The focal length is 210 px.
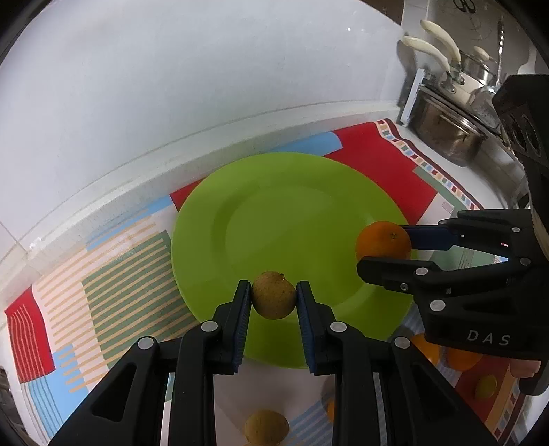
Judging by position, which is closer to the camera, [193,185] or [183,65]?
[183,65]

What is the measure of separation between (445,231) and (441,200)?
0.670 ft

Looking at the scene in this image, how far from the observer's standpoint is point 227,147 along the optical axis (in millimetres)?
212

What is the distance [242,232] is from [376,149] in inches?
10.40

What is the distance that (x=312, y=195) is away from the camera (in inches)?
8.68

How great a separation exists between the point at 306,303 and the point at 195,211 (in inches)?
5.11

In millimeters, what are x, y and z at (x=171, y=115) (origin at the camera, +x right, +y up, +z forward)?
(-93, 100, 162)

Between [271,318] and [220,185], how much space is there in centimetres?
14.1

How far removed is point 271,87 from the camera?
20.8 cm

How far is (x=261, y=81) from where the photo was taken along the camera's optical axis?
0.194m

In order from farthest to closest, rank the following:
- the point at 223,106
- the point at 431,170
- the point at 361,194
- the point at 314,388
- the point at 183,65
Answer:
the point at 431,170 → the point at 361,194 → the point at 223,106 → the point at 183,65 → the point at 314,388

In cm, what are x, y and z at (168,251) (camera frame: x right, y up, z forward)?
(-9.3, -2.5, 17.1)

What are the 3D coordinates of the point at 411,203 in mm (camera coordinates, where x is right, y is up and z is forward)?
(181, 28, 240)

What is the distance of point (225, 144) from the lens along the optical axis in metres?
0.211

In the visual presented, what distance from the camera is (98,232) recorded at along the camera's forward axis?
15.8 centimetres

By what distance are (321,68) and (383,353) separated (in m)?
0.299

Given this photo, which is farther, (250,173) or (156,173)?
(250,173)

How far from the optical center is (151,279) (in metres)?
0.154

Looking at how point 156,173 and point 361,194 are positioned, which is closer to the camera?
point 156,173

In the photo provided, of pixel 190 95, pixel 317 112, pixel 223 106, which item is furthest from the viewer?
pixel 317 112

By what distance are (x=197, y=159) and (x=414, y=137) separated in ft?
1.548

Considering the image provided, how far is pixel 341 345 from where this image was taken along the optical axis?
0.066 metres

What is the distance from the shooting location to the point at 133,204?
0.176 m
